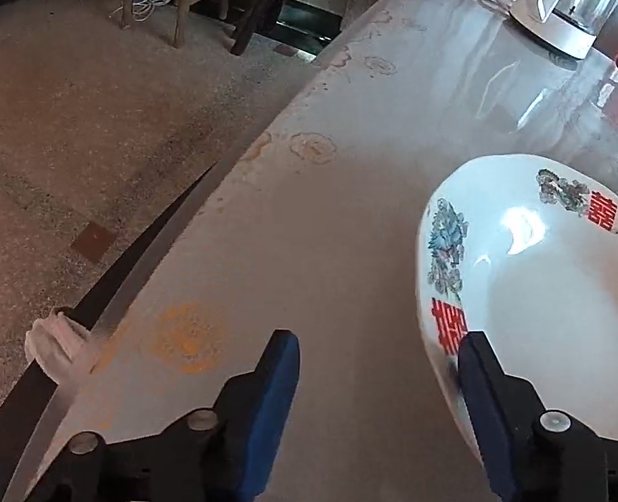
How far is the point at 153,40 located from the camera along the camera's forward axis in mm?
1607

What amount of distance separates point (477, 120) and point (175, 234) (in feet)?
0.74

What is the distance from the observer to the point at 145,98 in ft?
4.53

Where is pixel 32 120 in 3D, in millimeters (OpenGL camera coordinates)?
(-1015, 437, -1201)

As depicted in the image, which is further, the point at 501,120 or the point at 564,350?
the point at 501,120

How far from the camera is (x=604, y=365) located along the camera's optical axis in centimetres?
16.4

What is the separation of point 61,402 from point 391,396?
0.397 ft

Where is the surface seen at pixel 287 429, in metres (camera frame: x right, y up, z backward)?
(-0.009, -0.061, -0.134)

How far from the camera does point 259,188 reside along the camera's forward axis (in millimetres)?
193

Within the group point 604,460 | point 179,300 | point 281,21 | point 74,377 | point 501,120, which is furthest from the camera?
point 281,21

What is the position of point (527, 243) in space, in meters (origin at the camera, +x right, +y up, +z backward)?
(0.109, 0.003, -0.189)

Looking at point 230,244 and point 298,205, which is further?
point 298,205

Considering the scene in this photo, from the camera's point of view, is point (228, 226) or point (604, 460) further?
point (228, 226)

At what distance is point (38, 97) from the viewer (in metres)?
1.26

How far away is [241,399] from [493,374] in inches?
2.33

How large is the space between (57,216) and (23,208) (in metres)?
0.13

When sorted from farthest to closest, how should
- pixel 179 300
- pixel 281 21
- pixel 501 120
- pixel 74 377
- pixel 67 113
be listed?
pixel 281 21 → pixel 67 113 → pixel 501 120 → pixel 179 300 → pixel 74 377

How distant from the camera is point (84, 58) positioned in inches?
56.82

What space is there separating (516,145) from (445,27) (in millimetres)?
199

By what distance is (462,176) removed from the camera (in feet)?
0.57

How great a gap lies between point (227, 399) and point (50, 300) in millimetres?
1029

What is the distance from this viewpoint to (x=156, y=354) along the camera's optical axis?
13.9 centimetres

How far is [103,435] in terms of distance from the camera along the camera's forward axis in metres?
0.12
